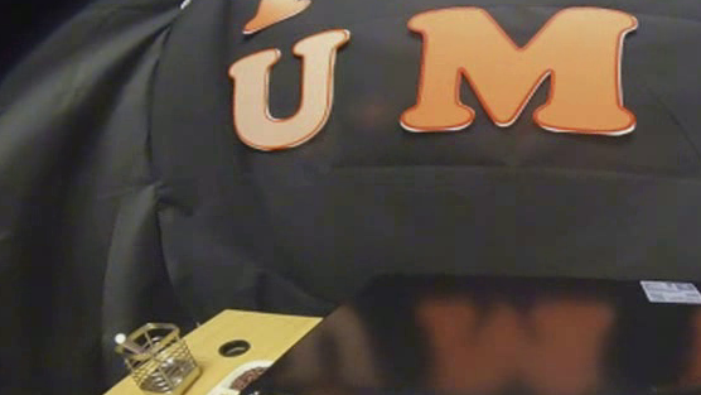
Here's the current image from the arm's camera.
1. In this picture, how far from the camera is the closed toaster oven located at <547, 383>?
Depth: 181 mm.
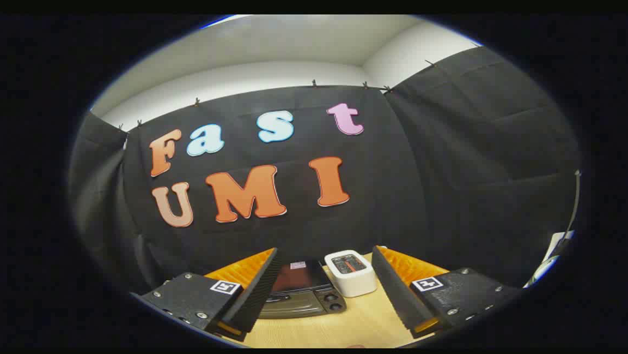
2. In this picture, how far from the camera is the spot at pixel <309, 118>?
Depth: 905 mm.
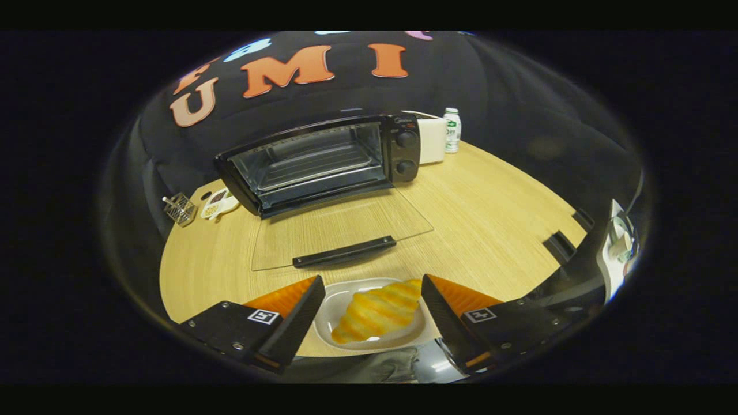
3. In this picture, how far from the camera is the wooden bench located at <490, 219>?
Depth: 332 mm.
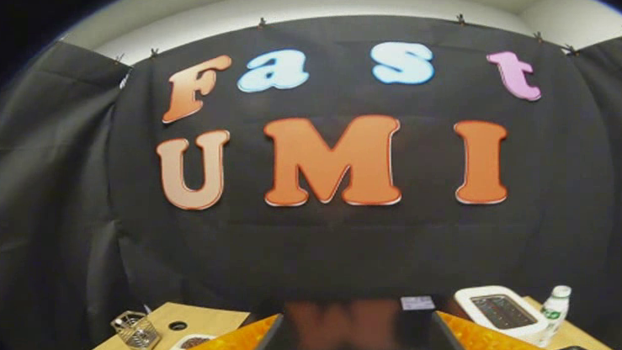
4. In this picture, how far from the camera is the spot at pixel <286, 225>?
Depth: 761 mm.
